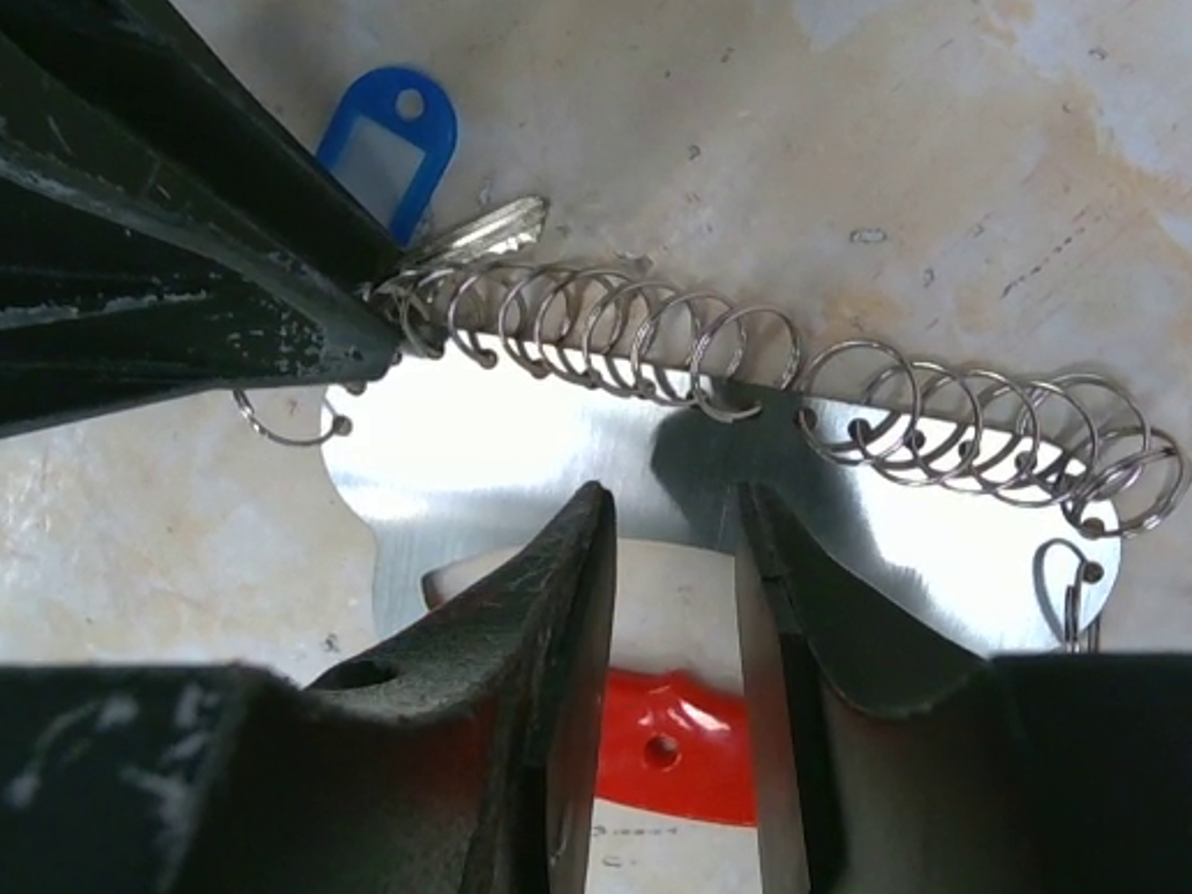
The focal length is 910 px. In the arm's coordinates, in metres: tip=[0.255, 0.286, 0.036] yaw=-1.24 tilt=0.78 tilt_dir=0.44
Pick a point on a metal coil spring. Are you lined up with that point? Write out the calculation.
Metal coil spring: pixel (592, 326)
Spot straight below the gripper: (693, 472)
Error right in the image ~ -0.019 m
Error up in the image ~ 0.027 m
Image right, in the arm's axes = (cos(yaw), sin(yaw)) = (cos(-1.24), sin(-1.24)) = (0.325, -0.946)
Image up, in the arm's axes = (-sin(yaw), cos(yaw)) = (0.946, 0.325)
Move = error right * image right + error up * image up = -0.019 * (0.325, -0.946) + 0.027 * (0.946, 0.325) = (0.019, 0.027) m
Goal = tip + move = (0.255, 0.286) + (0.019, 0.027) = (0.274, 0.313) m
Length of the move = sqrt(0.019**2 + 0.027**2) = 0.033 m
Lined up (within 0.02 m)? 0.033 >= 0.02, so no
